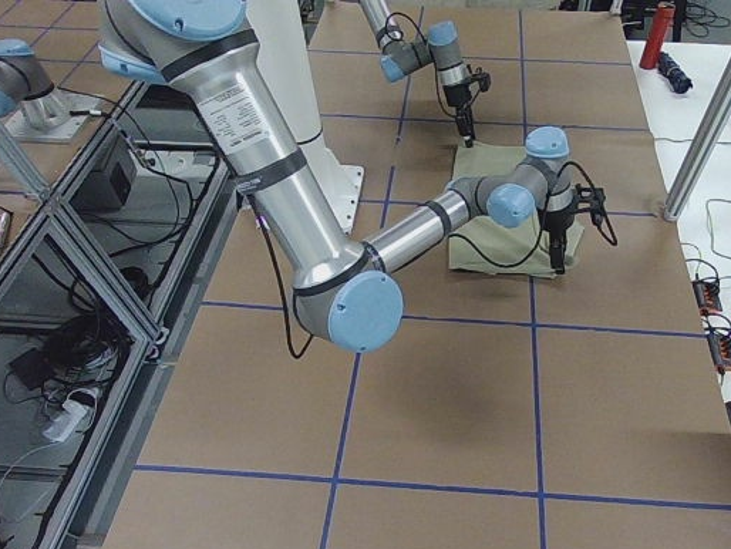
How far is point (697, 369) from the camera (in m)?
1.16
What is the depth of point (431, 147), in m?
1.63
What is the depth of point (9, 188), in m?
1.53
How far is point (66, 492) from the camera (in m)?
1.71
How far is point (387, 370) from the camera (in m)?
1.16
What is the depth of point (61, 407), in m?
1.86
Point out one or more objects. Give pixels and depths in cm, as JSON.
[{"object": "red cylinder bottle", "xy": [660, 22], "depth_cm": 195.0}]
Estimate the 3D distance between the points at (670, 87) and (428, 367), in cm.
158.4
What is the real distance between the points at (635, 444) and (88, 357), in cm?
192.1
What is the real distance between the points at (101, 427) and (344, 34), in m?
1.71
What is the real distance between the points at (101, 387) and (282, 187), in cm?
168.8
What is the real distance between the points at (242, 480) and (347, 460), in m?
0.20
